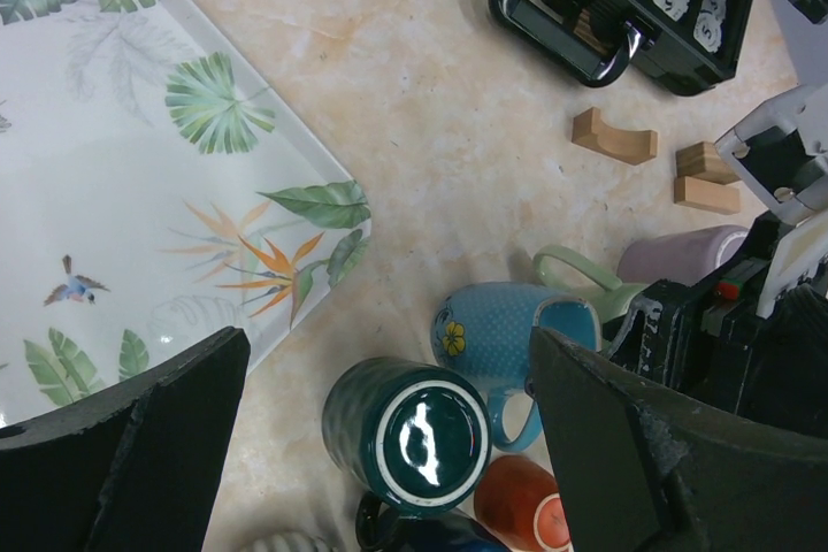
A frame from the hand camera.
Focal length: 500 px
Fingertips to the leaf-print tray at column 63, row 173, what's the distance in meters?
approximately 0.260 m
